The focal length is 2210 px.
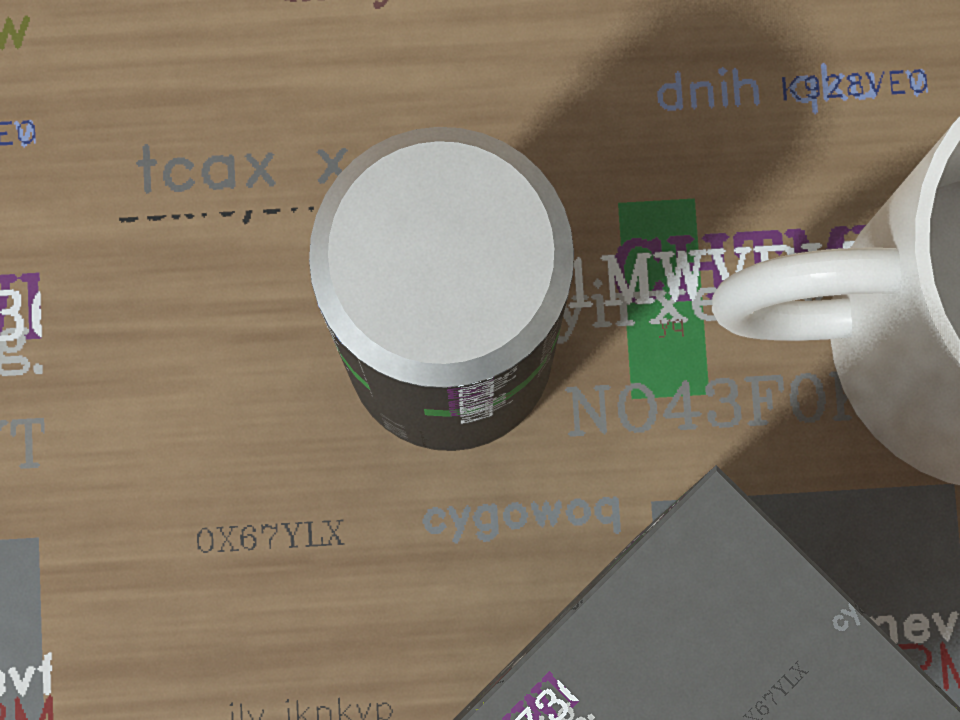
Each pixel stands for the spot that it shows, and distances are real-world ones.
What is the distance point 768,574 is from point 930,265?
0.119 meters

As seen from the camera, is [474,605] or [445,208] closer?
[445,208]

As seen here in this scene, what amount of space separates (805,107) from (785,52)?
0.052ft

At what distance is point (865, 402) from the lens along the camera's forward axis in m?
0.552

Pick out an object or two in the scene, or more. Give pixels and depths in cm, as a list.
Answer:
- mug [885, 329]: 50.2 cm

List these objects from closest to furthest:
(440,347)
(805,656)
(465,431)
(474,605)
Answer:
(805,656), (440,347), (465,431), (474,605)

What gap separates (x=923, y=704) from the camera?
1.187ft

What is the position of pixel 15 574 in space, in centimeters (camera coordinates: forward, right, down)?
(56.3, -11.8, 5.5)

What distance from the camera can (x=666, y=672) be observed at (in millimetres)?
363

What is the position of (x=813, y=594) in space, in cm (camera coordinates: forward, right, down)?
(36.4, 5.5, 3.9)

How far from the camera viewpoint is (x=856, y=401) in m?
0.561

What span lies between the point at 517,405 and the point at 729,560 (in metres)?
0.155

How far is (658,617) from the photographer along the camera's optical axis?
0.364 m

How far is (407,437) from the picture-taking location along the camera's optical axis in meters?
0.551

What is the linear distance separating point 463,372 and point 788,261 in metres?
0.086

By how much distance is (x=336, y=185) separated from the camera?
443mm

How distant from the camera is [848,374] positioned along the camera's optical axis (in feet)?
1.828

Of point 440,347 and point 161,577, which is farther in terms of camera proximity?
point 161,577
